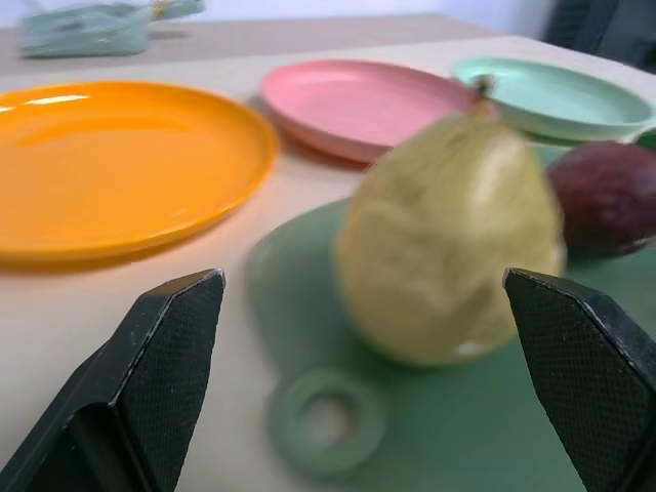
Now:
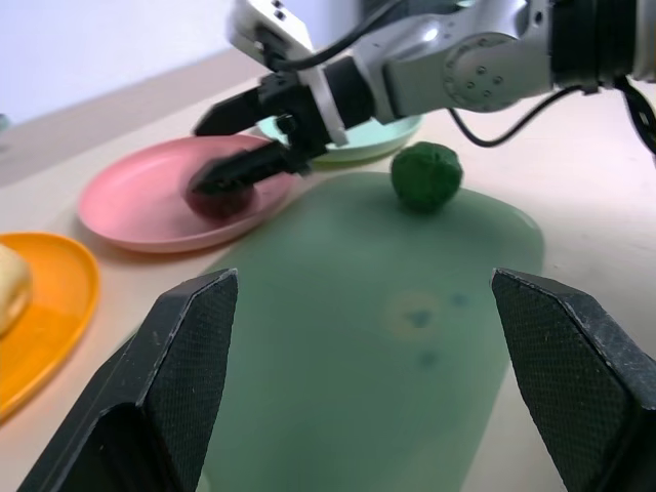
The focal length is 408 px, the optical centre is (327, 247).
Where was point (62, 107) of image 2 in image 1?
[246, 16]
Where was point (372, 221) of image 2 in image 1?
hidden
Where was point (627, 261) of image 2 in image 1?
out of view
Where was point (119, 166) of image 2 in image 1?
[305, 66]
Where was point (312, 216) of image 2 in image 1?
hidden
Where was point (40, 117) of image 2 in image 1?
[225, 19]
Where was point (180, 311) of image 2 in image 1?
on the gripper
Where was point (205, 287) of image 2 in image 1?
on the gripper
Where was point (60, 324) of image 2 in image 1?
[226, 182]
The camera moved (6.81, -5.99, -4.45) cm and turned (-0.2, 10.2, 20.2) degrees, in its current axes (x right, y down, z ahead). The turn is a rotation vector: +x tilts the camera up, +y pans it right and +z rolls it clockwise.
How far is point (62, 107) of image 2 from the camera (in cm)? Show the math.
In image 1: (246, 16)
Lens distortion: small
Corrected for the turn = (246, 16) rotated by (0.2, -10.2, -20.2) degrees = (85, 56)
Shift in y = 56 - 107 = -51 px
Pixels from centre = 56 - 247 = -191 px
Depth = (focal length * move down - pixels from centre * move ahead) / shift = (408 * (-5.99) - (-191) * (-4.45)) / (-51) = (-2443.92 - 849.95) / (-51) = -3293.87 / (-51) = 64.6 cm
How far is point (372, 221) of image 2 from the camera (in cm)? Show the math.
In image 1: hidden, so can't triangulate
Depth ~ 33.8 cm
